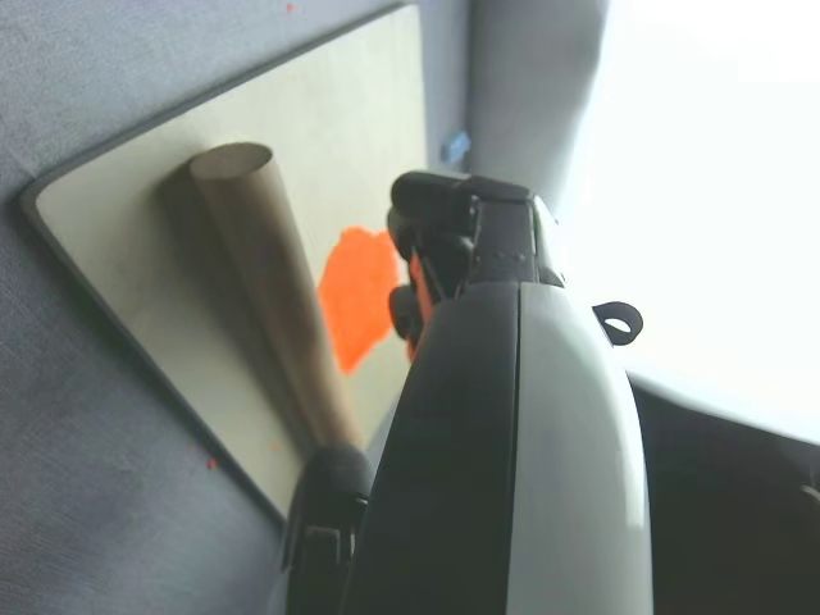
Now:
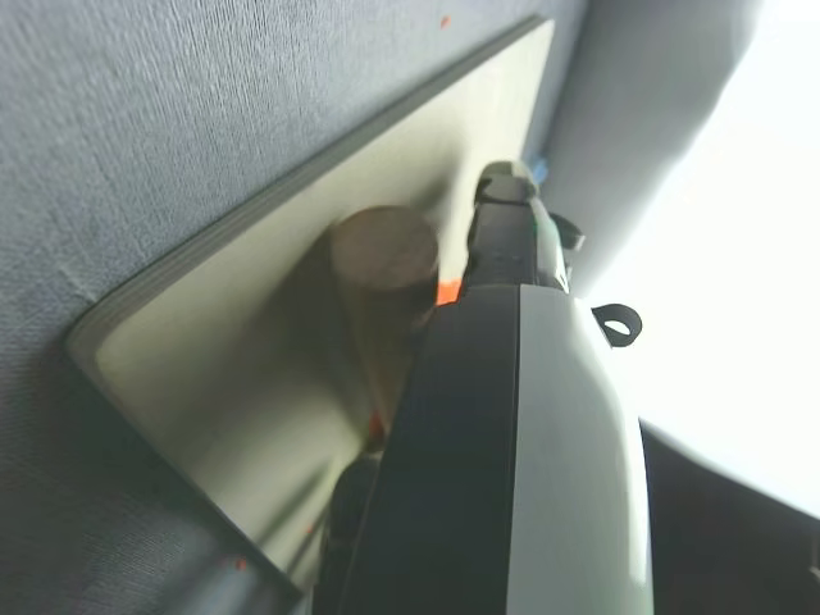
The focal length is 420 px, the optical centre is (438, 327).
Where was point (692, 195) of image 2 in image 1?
[602, 133]
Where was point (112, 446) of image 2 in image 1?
[64, 295]
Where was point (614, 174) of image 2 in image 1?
[530, 130]
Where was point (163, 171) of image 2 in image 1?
[68, 97]
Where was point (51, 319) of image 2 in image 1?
[7, 185]
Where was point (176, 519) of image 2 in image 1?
[132, 384]
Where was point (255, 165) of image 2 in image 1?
[139, 101]
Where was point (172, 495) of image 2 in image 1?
[124, 359]
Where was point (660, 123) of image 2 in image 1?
[555, 75]
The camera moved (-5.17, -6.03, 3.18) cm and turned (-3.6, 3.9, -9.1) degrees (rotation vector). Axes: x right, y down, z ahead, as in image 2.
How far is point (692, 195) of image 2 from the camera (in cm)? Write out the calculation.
Same point in image 1: (602, 133)
Lens distortion: small
Corrected for the turn = (602, 133) rotated by (3.6, -3.9, 9.1) degrees = (605, 132)
Shift in x = 605 - 692 = -87 px
Pixels from centre = 605 - 438 = 167 px
Depth = (focal length × move right - pixels from centre × move ahead) / shift = (420 × (-5.17) - 167 × 3.18) / (-87) = (-2171.4 - 531.06) / (-87) = -2702.46 / (-87) = 31.1 cm
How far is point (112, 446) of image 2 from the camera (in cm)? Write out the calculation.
Same point in image 1: (64, 295)
Lens distortion: small
Corrected for the turn = (64, 295) rotated by (3.6, -3.9, 9.1) degrees = (18, 199)
Shift in y = 199 - 446 = -247 px
Pixels from centre = 199 - 327 = -128 px
Depth = (focal length × move down - pixels from centre × move ahead) / shift = (420 × (-6.03) - (-128) × 3.18) / (-247) = (-2532.6 - (-407.04)) / (-247) = -2125.56 / (-247) = 8.6 cm
